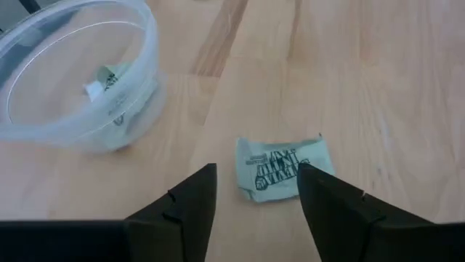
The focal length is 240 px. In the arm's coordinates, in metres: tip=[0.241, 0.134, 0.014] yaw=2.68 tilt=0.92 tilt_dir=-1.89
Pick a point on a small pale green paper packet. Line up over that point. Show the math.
Small pale green paper packet: at (267, 161)
Where the gripper would land: (260, 187)
Offset right in the picture ≈ 0.005 m
Offset up in the picture ≈ 0.015 m
Picture right, in the arm's axes = (cos(yaw), sin(yaw)) = (cos(2.68), sin(2.68)) = (-0.895, 0.445)
Picture up, in the arm's axes = (-sin(yaw), cos(yaw)) = (-0.445, -0.895)
Move = offset right * picture right + offset up * picture up = 0.005 * (-0.895, 0.445) + 0.015 * (-0.445, -0.895) = (-0.011, -0.011) m
New position = tip + move = (0.241, 0.134) + (-0.011, -0.011) = (0.230, 0.123) m
Length of the move = sqrt((-0.011)^2 + (-0.011)^2) = 0.016 m
Lined up to begin with (within 0.02 m)? 0.016 < 0.02, so yes
